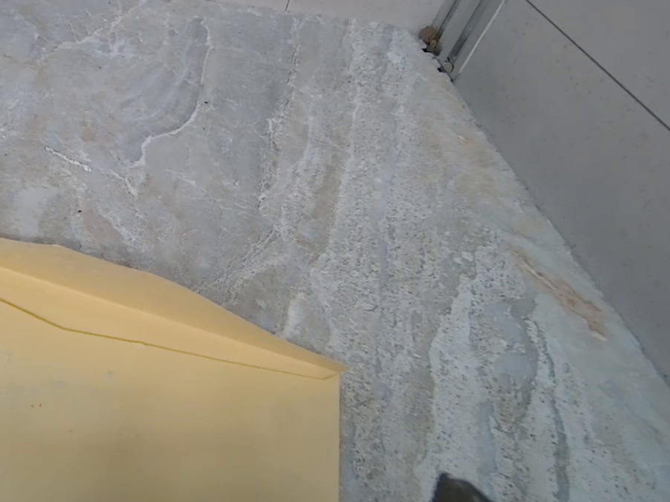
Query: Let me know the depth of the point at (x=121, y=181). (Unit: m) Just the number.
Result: 0.230
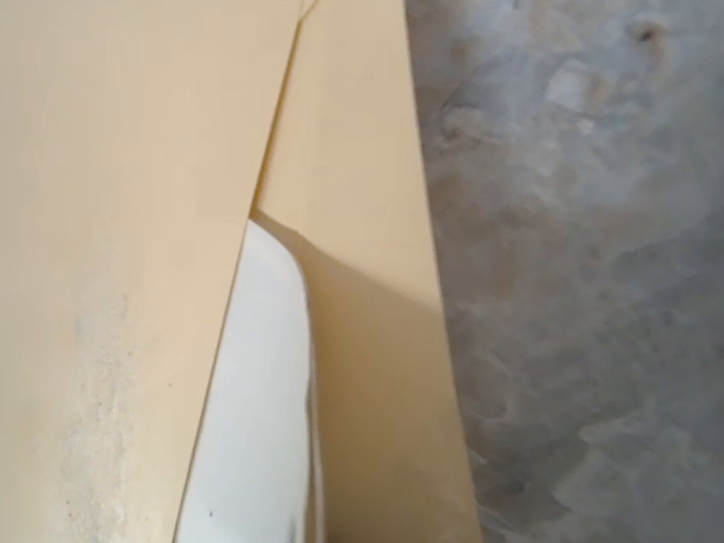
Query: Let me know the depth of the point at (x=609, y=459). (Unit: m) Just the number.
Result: 0.093
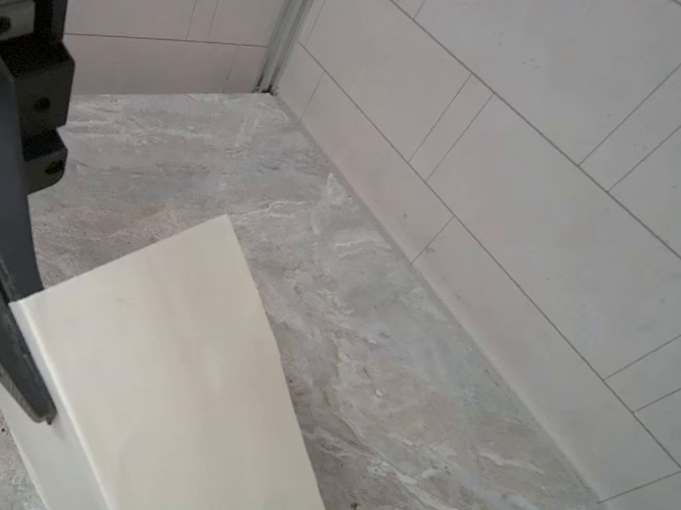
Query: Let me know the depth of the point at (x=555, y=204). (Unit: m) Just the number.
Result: 0.651
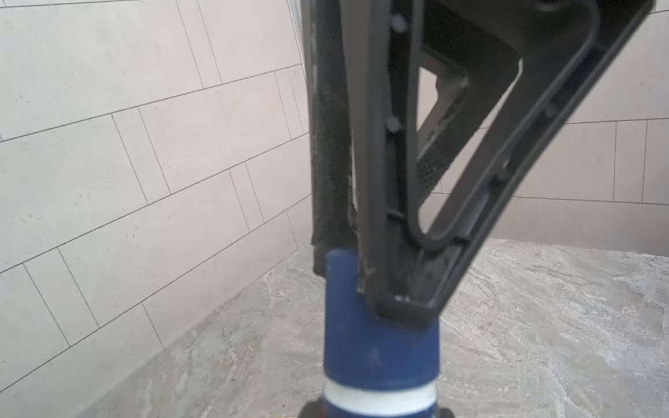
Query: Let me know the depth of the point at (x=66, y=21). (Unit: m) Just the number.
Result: 0.527
